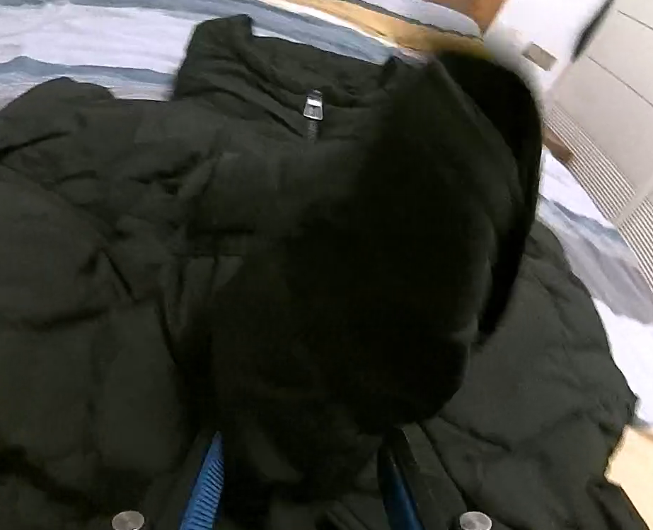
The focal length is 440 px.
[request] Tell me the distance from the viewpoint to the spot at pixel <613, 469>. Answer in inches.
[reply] 12.2 in
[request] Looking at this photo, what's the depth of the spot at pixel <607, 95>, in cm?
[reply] 142.9 cm
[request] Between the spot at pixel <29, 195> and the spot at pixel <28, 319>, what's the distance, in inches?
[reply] 2.8 in
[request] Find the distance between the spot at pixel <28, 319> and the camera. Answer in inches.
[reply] 5.4 in
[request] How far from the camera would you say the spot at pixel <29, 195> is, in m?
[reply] 0.172 m
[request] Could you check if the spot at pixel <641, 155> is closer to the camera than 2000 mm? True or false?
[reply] true
